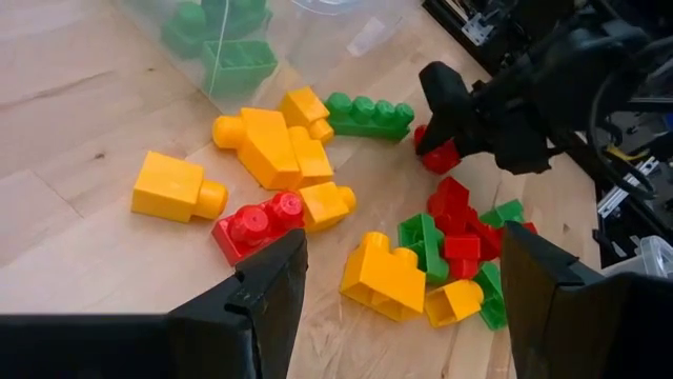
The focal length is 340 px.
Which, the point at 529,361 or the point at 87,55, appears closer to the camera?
the point at 529,361

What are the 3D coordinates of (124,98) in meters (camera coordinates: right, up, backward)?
(-0.173, 0.076, -0.272)

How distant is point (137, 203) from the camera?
0.743 feet

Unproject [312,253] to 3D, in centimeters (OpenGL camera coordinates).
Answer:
(-2.3, -5.1, -29.3)

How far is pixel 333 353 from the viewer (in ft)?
0.851

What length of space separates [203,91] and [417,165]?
0.263 meters

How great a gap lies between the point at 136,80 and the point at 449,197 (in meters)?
0.320

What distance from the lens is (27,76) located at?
0.798ft

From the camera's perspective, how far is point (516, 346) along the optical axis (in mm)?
85

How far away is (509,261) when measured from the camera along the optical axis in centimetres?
9.2

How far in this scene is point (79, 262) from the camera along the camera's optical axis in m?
0.206

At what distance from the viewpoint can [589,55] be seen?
251 mm

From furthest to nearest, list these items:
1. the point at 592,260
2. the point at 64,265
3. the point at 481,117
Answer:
the point at 592,260 > the point at 481,117 > the point at 64,265

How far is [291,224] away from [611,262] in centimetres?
62.3

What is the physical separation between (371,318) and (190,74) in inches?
10.62

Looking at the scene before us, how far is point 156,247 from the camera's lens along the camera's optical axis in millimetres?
232

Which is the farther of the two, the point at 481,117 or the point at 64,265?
the point at 481,117

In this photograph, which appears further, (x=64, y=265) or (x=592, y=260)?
(x=592, y=260)

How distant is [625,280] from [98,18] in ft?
1.281

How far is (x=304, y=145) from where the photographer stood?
0.313 m

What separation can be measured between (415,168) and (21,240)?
36.8cm

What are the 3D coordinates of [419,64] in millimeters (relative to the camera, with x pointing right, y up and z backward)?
(136, 219, -582)

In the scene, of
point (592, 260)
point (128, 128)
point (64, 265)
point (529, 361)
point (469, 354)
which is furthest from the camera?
point (592, 260)
